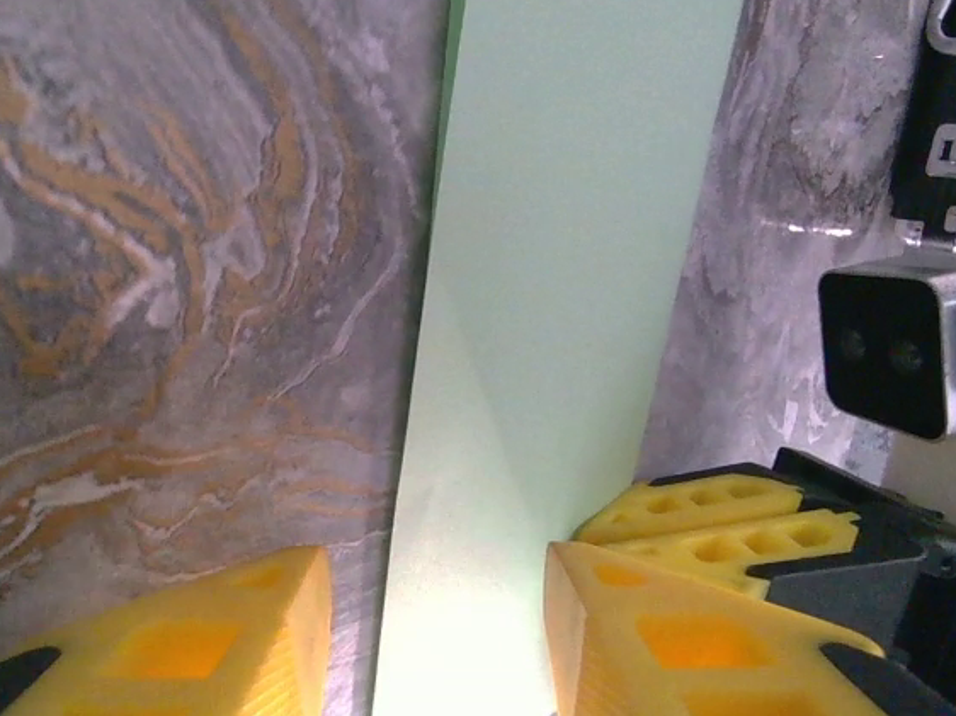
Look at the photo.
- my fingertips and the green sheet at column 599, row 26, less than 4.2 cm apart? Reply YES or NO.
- NO
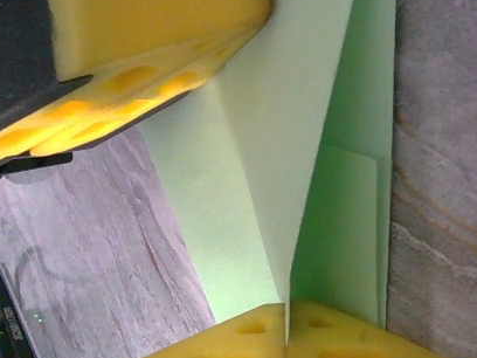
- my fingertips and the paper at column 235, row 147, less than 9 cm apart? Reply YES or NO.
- YES
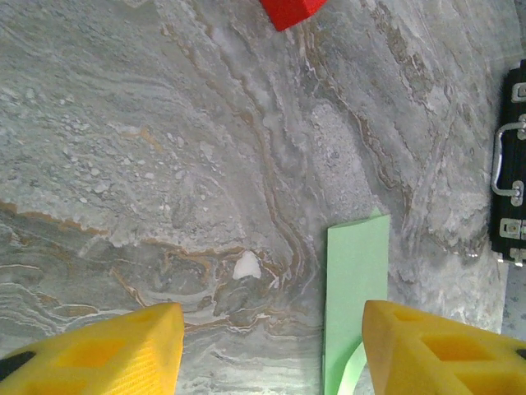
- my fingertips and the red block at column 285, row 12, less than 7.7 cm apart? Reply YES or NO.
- NO
